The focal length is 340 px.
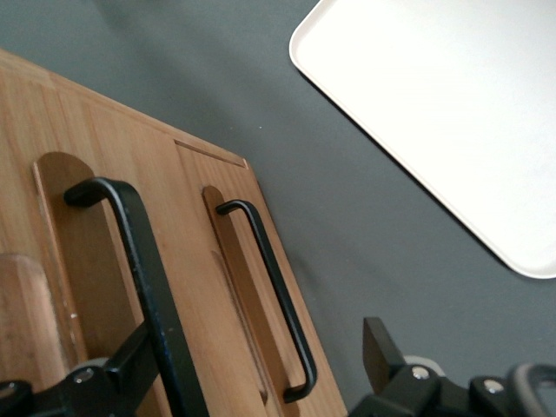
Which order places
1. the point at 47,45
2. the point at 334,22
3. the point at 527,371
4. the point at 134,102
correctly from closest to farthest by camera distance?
the point at 527,371, the point at 334,22, the point at 134,102, the point at 47,45

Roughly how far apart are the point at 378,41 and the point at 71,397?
410mm

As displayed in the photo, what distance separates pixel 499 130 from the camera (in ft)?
1.096

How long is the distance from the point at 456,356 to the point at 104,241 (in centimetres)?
34.8

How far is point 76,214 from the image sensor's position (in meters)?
0.164

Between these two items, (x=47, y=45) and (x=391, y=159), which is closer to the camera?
(x=391, y=159)

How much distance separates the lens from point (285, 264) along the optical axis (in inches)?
15.56

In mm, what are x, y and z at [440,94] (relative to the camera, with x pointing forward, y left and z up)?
(353, -169, 122)

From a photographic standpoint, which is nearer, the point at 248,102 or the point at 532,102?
the point at 532,102

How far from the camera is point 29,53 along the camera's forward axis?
22.43 inches

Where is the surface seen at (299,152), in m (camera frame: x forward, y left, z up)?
(0.405, -0.021, 0.068)

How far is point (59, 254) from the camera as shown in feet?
0.484

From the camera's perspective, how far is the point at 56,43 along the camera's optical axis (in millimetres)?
549

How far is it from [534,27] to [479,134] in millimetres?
113

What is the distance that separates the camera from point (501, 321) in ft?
1.082

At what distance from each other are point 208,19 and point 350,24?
0.197 metres

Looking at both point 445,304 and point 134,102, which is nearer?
point 445,304

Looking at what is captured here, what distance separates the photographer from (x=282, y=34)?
416mm

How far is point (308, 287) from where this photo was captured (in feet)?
1.301

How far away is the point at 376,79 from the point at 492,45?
0.381 feet

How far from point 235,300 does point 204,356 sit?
0.201 feet

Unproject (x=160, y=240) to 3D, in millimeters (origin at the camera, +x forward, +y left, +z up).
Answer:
(215, 78, -20)

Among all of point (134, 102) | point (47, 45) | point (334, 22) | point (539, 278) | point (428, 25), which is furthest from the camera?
point (47, 45)
